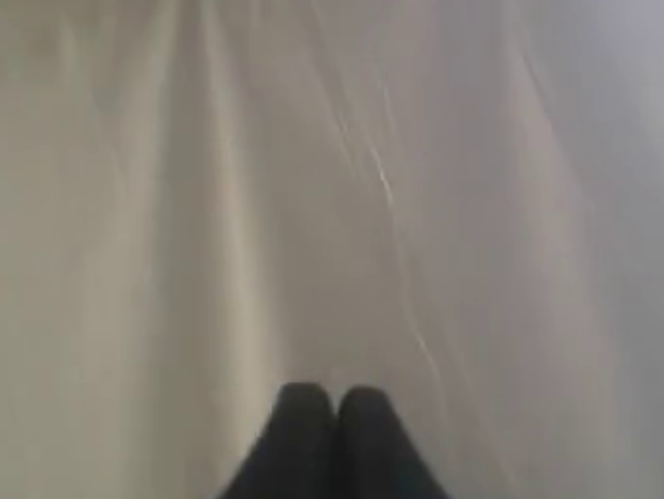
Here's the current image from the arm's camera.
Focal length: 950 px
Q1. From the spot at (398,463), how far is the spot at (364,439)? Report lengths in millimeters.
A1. 6 mm or so.

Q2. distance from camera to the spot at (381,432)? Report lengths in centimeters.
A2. The spot at (381,432) sits about 10.3 cm away.

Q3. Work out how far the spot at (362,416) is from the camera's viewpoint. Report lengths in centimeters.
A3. Roughly 10.7 cm.

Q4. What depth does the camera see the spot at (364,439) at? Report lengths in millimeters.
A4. That's 101 mm.

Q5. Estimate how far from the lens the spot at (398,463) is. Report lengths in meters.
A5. Maybe 0.096 m.

